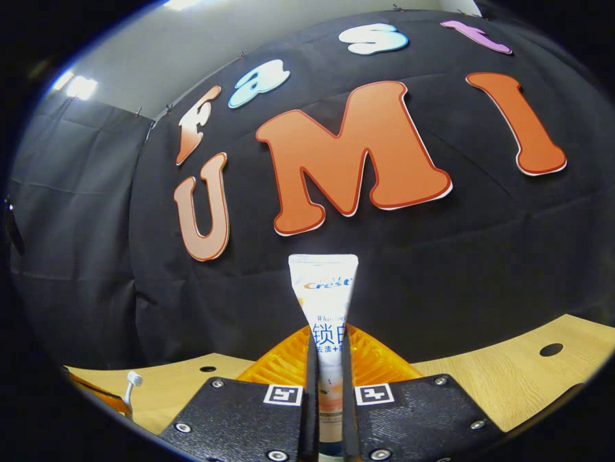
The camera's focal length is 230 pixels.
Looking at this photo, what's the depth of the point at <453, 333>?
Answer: 29.8 cm
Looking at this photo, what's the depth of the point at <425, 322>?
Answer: 32.5 cm
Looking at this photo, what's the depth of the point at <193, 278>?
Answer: 59.7 cm
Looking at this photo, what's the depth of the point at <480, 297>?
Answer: 28.1 cm
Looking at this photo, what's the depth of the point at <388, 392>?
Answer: 5.8 cm
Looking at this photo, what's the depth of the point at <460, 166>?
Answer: 29.5 cm
